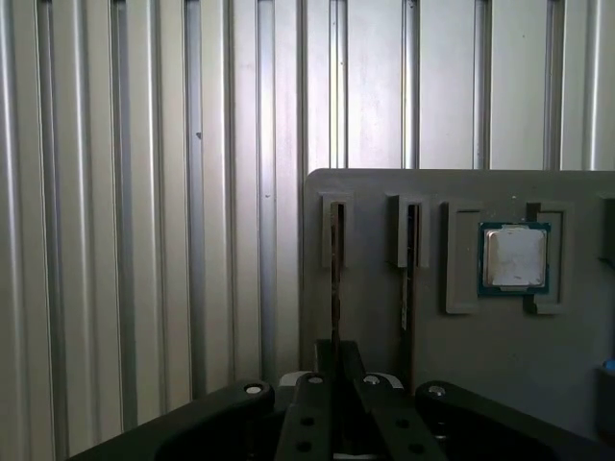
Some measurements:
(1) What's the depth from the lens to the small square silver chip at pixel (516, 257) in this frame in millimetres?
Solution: 190
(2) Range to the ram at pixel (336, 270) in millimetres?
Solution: 189
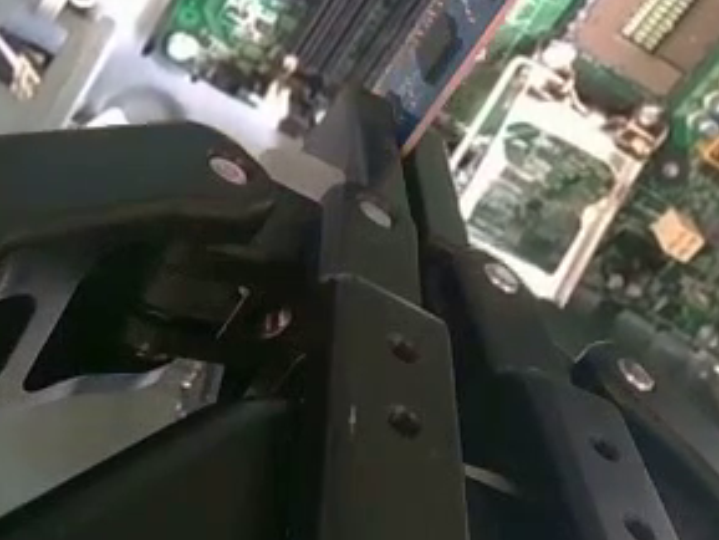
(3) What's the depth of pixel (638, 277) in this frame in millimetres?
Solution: 331
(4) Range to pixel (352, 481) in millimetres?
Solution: 74
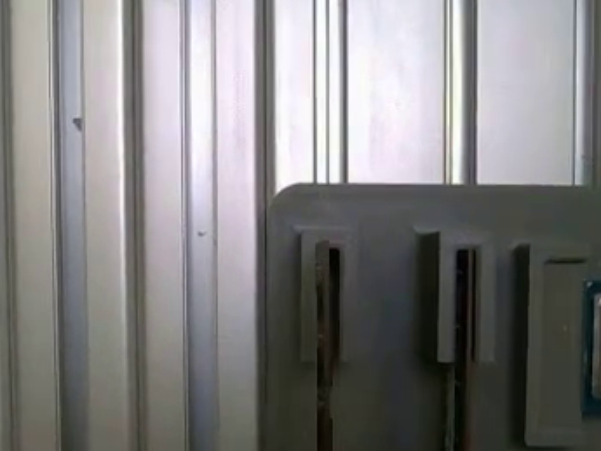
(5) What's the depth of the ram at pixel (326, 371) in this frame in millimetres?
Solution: 189
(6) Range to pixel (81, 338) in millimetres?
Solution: 205
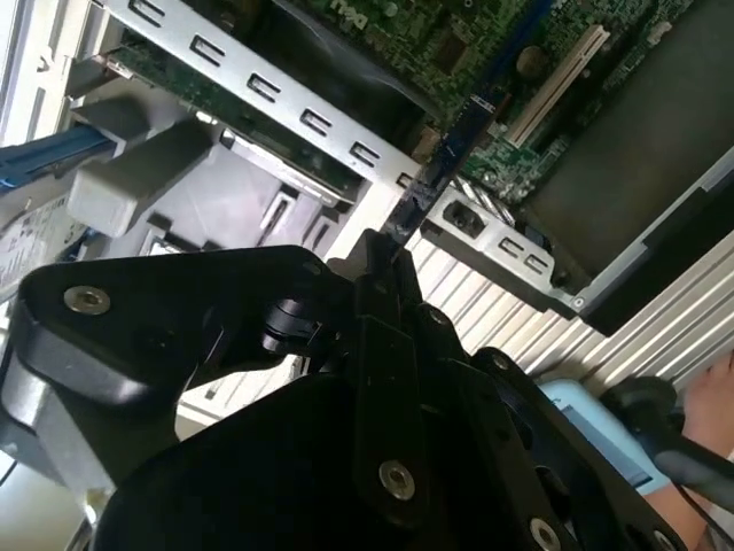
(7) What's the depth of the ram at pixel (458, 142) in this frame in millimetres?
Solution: 138
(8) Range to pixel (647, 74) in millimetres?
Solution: 294
